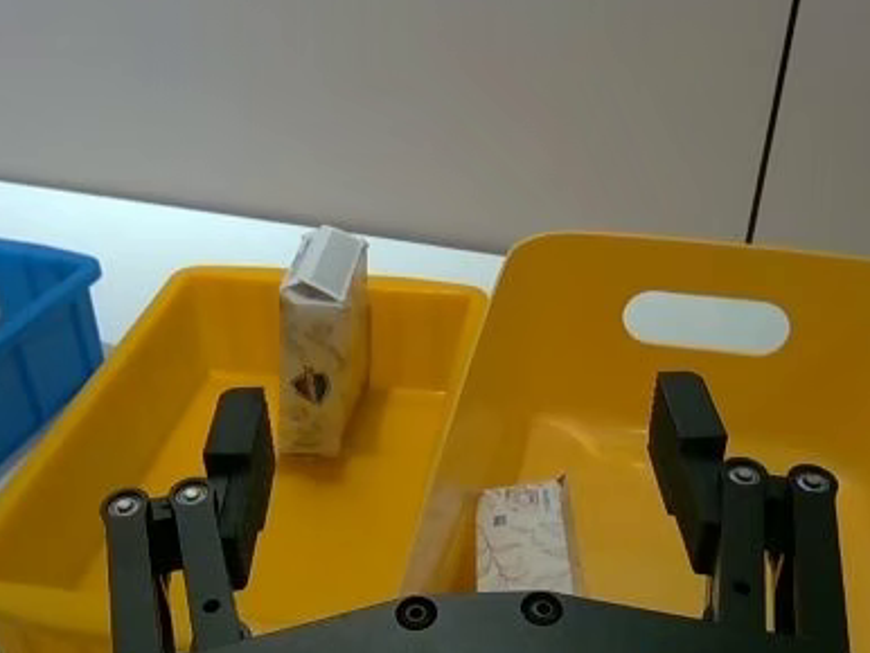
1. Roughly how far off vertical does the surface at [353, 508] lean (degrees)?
roughly 88°
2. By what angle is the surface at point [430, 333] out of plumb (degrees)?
roughly 1°
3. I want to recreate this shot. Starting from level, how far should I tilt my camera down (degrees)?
roughly 33°
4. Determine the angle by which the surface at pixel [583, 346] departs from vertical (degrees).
roughly 2°
